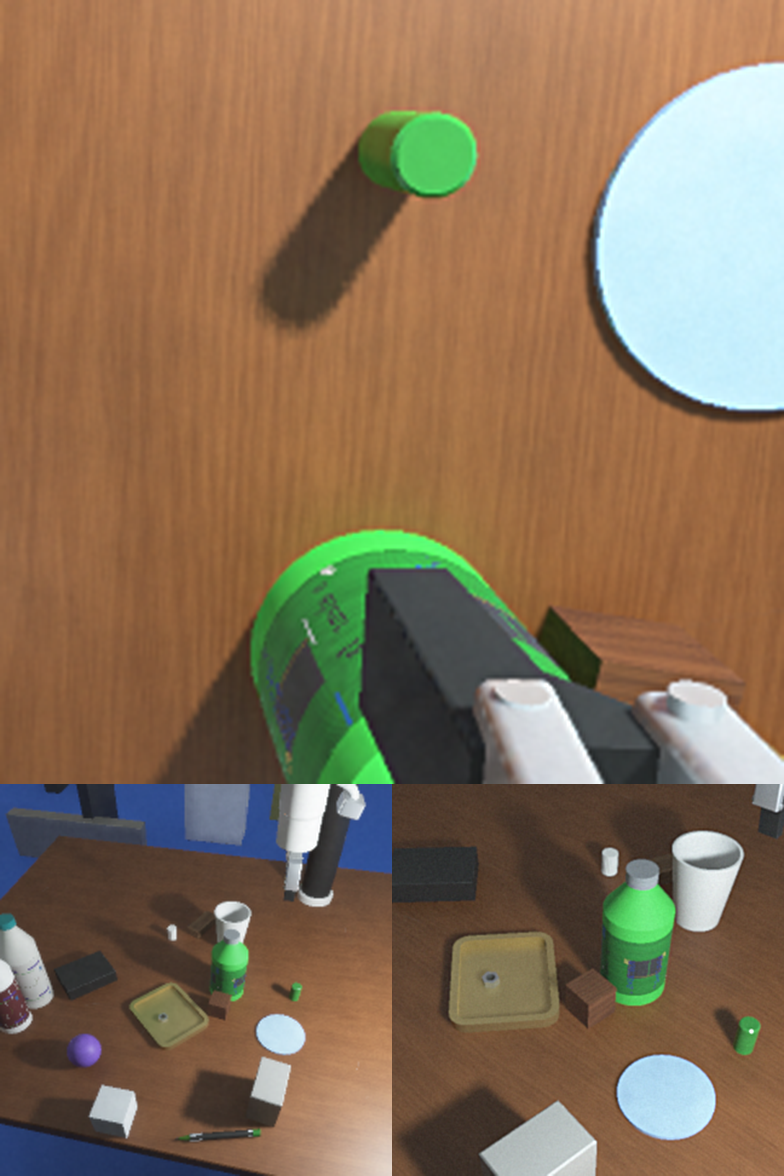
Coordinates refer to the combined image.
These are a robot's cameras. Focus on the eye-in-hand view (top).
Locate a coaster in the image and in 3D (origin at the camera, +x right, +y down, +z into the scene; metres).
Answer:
[772,236], at (0.093, -0.041, 0.375)

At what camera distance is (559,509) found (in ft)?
1.257

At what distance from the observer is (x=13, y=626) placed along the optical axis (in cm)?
35.4

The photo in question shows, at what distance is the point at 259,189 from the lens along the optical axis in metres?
0.344

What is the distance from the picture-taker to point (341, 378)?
0.360 m

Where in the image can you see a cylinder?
(417,154)

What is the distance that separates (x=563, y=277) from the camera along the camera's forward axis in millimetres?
369

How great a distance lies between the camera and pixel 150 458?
0.353 metres
